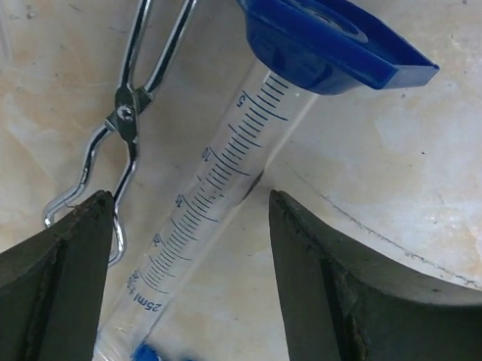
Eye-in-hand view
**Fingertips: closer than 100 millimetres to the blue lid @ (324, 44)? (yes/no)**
Yes.

